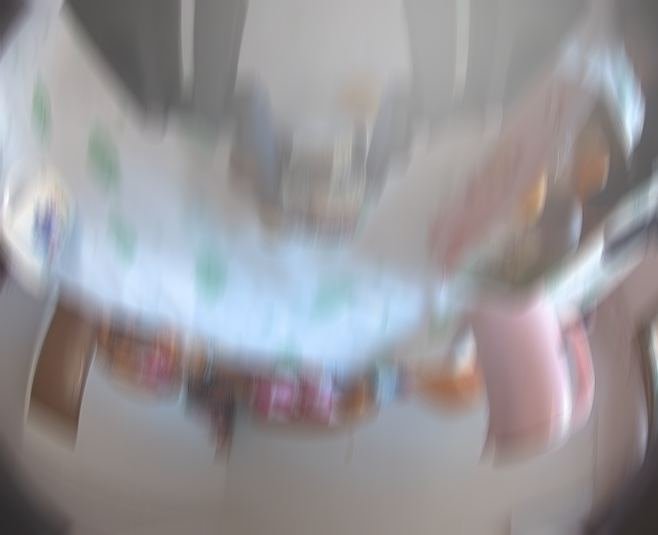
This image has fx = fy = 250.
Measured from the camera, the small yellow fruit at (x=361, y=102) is 11.3 cm away.
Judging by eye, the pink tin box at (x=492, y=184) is 14.0 cm from the camera.
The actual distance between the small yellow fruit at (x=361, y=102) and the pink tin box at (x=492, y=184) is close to 10.4 cm.
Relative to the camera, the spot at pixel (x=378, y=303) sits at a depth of 30.4 cm.
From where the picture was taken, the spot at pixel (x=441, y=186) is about 17.4 cm away.
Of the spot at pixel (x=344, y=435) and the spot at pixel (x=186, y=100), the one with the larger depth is the spot at pixel (x=344, y=435).
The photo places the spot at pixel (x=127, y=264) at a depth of 23.9 cm.
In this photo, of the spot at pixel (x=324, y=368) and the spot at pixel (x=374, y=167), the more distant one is the spot at pixel (x=324, y=368).
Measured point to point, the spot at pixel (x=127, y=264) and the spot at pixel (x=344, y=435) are 295.1 cm apart.
